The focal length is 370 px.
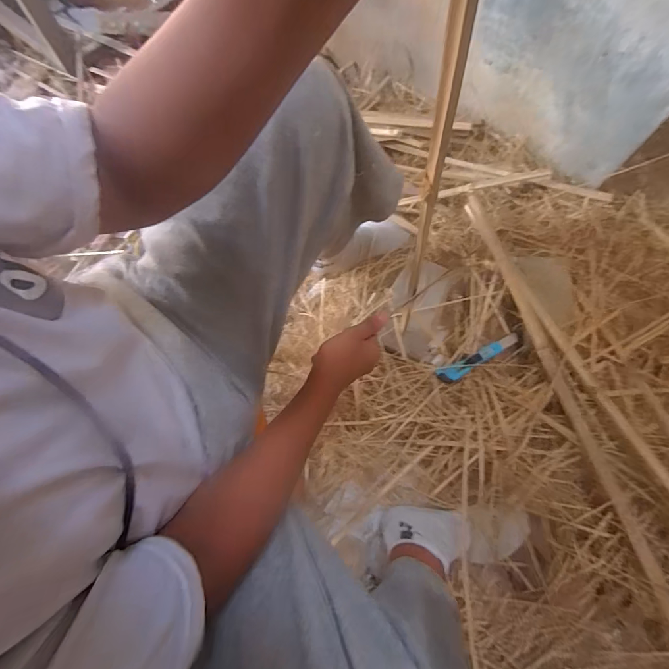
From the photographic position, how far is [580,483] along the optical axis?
0.66 meters

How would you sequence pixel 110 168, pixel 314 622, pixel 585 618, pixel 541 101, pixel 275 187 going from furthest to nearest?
pixel 541 101, pixel 585 618, pixel 275 187, pixel 314 622, pixel 110 168

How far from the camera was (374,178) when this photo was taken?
559 mm

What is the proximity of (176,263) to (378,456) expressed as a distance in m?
0.49

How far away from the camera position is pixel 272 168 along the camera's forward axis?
0.37 meters

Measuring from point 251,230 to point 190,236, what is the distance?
0.07m

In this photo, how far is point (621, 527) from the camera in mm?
613

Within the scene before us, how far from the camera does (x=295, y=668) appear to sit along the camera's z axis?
29.6cm

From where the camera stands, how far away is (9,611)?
150 millimetres

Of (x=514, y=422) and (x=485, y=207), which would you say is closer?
(x=514, y=422)

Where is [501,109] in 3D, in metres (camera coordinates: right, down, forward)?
(0.373, -0.503, 0.833)

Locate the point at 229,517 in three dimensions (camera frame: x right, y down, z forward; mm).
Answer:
(-98, 170, 346)

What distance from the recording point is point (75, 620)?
18.3 centimetres

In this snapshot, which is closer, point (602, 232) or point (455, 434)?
point (455, 434)

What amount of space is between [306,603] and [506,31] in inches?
38.17

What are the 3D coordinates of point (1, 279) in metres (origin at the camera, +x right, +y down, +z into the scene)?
(-0.210, -0.035, 0.235)

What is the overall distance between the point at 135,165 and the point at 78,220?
5.7 cm

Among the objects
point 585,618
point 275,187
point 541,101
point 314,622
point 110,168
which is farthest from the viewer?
point 541,101

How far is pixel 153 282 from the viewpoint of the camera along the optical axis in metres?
0.40

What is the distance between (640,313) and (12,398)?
92.8 centimetres

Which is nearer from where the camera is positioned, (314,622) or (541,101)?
(314,622)

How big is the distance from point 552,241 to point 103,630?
90.1cm

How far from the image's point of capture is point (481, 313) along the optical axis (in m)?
0.76
